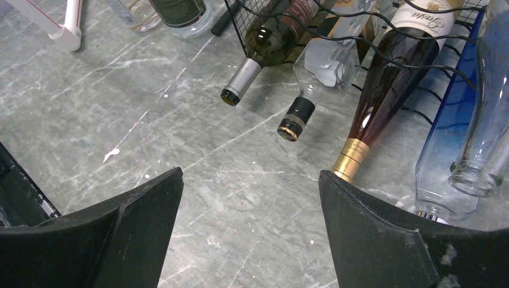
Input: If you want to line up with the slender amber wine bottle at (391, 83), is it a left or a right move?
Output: right
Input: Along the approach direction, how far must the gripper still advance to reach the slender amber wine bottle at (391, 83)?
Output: 18.7 cm
